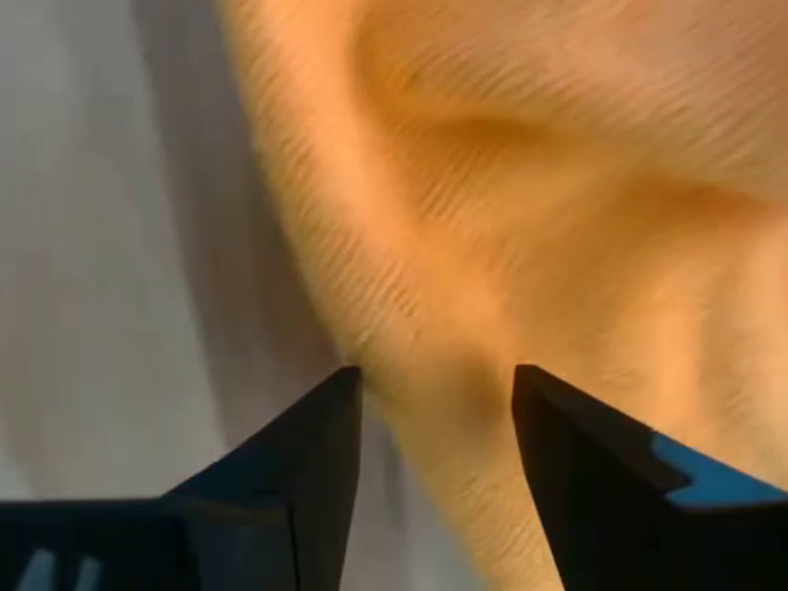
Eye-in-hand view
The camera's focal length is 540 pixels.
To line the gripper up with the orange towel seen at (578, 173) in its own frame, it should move 2.8 centimeters right and 4.1 centimeters up.
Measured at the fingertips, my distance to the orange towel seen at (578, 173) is 5.2 centimeters.
